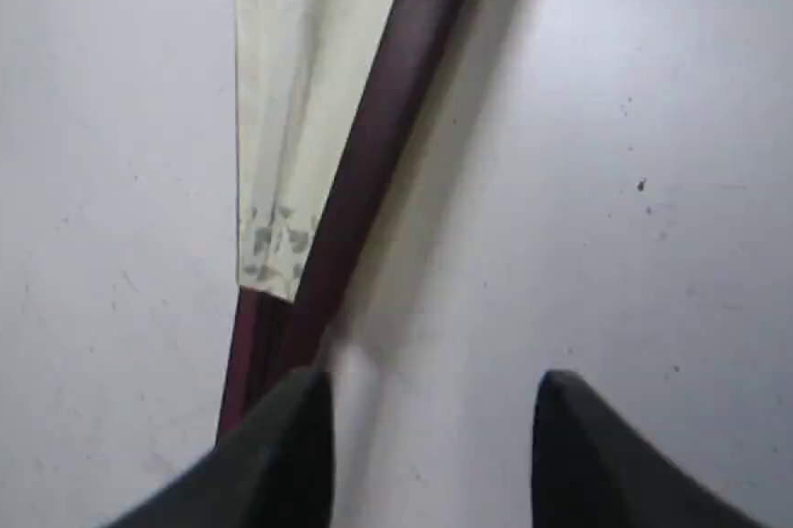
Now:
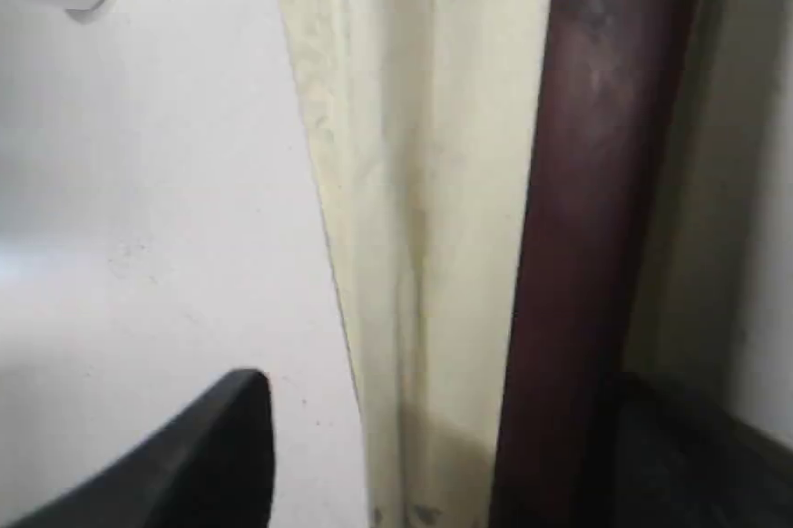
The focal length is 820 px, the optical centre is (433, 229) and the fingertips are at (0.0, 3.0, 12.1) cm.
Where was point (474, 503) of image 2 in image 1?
[314, 204]
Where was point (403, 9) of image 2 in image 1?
out of view
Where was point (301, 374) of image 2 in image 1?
[182, 162]
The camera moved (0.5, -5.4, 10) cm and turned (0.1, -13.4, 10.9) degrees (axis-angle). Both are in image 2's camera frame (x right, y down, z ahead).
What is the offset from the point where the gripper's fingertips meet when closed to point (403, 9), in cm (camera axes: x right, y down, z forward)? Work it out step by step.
Same point in image 1: out of view, so can't triangulate
Depth by eye ≈ 14.4 cm
Right of the camera = (x - centre x) * depth / focal length = (403 - 433) * 14.4 / 820 = -0.5 cm
Down from the camera = (y - centre y) * depth / focal length = (9 - 229) * 14.4 / 820 = -3.9 cm
From the fingertips = (right, down, depth) - fingertips = (-0.5, -3.9, 14.4) - (0.0, 3.0, 12.1) = (-0.5, -6.9, 2.3) cm
Between the fingers? no
